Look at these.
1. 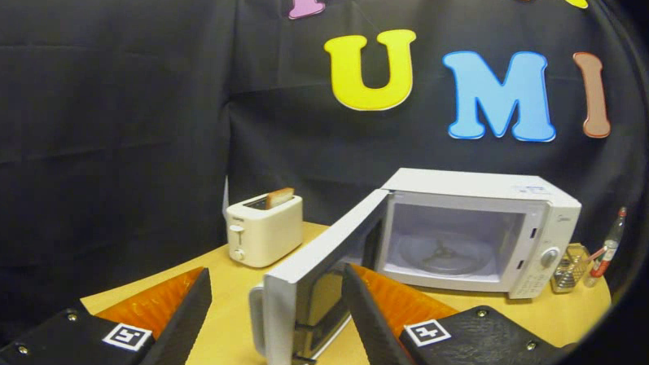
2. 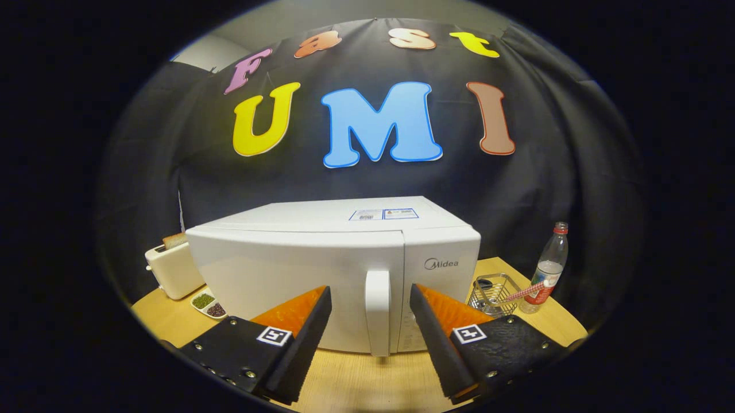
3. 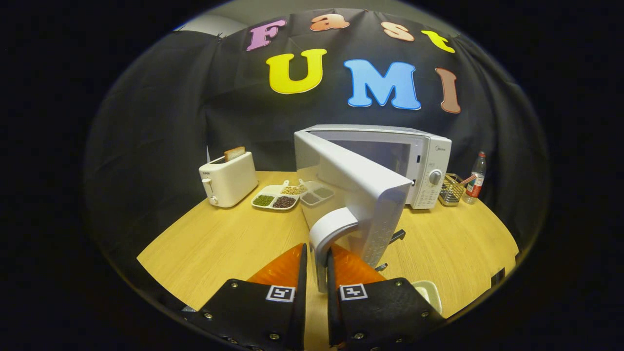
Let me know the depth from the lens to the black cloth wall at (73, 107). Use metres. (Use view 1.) 0.478 m.
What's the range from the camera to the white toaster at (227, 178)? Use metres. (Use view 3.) 0.459 m.
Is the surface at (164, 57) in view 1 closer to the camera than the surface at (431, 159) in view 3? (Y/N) N.
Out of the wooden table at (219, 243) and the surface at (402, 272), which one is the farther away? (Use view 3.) The wooden table at (219, 243).
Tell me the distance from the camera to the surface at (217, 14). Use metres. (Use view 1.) 0.839 m.
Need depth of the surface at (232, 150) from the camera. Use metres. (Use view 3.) 0.507 m.
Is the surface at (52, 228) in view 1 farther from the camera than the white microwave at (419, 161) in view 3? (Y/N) Y.
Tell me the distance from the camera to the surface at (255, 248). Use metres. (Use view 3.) 0.317 m.
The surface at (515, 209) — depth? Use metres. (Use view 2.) 0.460 m.
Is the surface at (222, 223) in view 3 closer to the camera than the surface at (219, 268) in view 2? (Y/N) N.
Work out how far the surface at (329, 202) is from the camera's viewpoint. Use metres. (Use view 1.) 0.946 m.
